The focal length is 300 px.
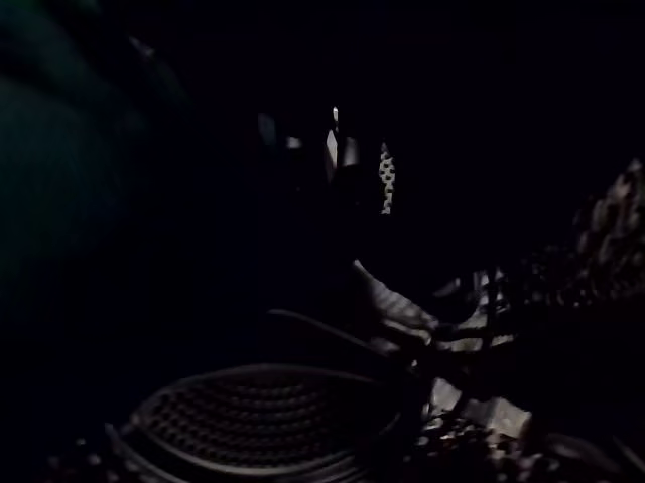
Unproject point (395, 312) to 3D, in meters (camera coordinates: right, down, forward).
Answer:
(0.032, 0.031, 0.150)

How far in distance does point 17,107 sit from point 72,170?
21 mm

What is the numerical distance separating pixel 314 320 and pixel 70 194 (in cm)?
10.5

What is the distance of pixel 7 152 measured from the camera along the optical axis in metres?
0.088

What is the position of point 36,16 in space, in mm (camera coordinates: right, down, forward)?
(-87, -69, 88)

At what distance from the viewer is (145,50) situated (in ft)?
0.355

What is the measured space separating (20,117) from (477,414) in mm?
177

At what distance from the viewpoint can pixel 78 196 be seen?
10.2 centimetres

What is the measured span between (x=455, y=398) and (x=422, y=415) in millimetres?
14

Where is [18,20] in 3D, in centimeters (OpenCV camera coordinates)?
(-9.1, -6.7, 8.6)

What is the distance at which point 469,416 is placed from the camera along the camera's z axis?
0.112m

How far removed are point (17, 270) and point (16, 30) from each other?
7.2cm

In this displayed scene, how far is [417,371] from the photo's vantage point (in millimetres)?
133

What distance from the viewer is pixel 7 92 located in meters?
0.088

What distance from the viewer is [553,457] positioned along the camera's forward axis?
0.292ft

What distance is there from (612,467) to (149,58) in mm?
215

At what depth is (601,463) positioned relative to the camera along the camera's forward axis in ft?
0.315

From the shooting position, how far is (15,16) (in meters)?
0.085
